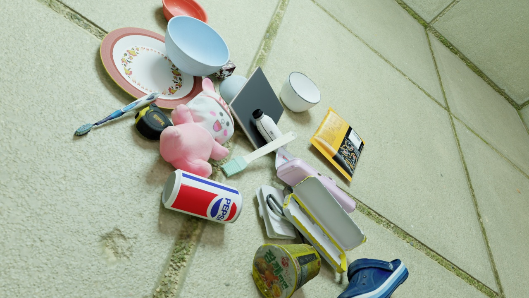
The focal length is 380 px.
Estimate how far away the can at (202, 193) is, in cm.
68.2
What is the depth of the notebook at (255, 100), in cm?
93.6
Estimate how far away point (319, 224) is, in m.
0.758
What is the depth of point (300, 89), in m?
1.046
